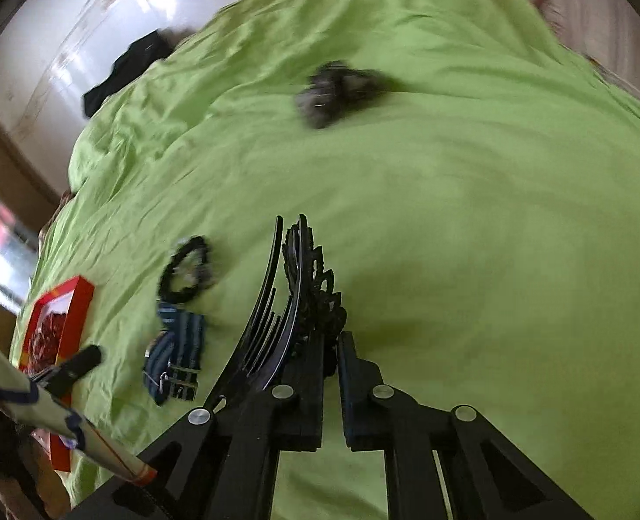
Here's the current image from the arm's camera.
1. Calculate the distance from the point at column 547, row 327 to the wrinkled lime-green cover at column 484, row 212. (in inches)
3.2
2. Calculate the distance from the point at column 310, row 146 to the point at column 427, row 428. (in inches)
10.0
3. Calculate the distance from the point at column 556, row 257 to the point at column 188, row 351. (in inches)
9.4
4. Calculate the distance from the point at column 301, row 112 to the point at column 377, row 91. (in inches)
3.7
